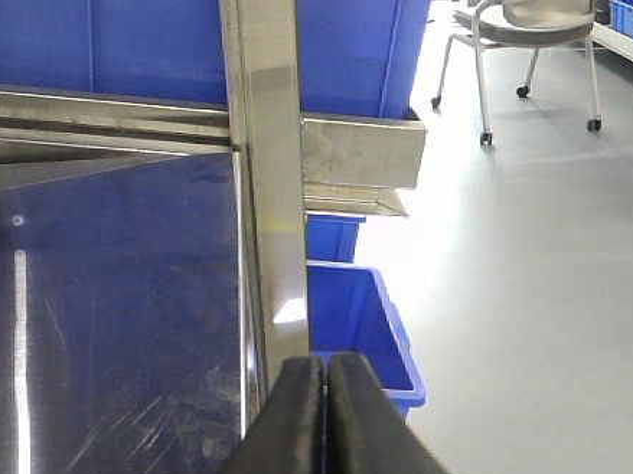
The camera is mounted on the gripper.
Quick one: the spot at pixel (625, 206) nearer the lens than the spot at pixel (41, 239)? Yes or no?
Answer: No.
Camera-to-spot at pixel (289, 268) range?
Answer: 28.2 inches.
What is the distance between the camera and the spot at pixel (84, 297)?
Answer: 17.1 inches.
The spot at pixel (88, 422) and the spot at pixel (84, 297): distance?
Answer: 4.5 inches.
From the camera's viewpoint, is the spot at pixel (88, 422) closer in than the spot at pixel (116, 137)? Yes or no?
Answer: Yes.
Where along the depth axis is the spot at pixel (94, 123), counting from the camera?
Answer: 26.8 inches.
